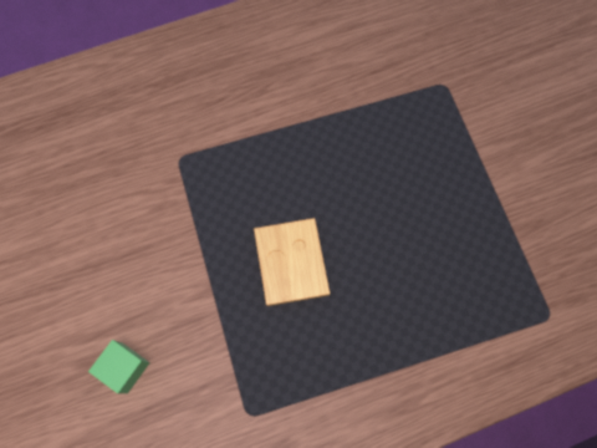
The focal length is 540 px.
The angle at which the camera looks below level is 72 degrees.
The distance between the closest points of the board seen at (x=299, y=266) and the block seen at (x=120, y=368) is 0.17 meters.
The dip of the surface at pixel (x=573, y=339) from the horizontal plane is 0 degrees.
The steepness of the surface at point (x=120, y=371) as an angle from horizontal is 0 degrees.
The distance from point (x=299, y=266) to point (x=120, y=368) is 0.26 meters.
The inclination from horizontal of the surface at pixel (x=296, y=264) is 0 degrees.
